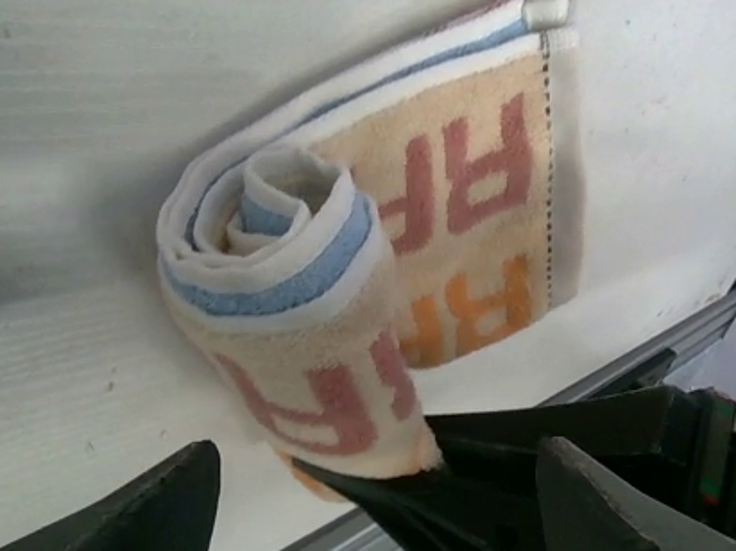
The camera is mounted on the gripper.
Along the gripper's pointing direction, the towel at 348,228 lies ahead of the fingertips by 4.0 centimetres.
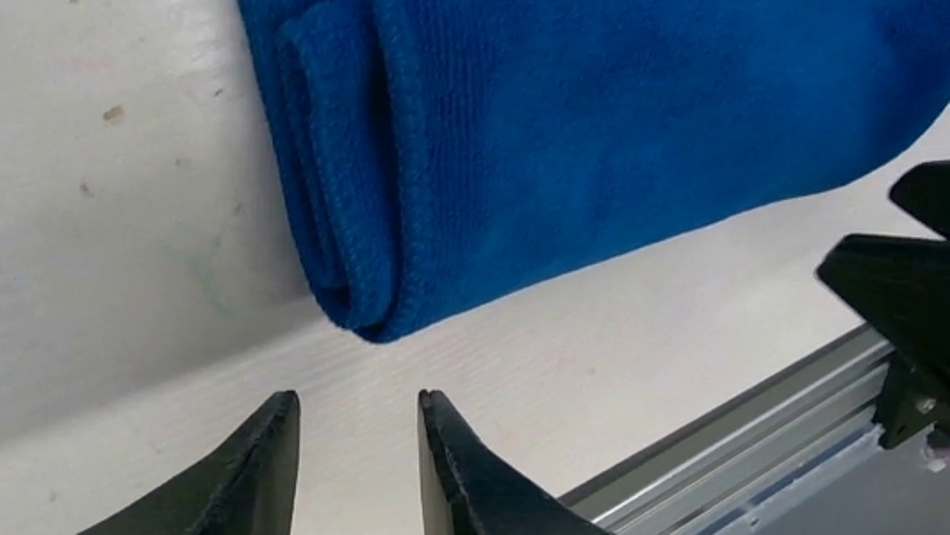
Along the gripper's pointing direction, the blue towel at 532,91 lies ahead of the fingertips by 2.8 centimetres.
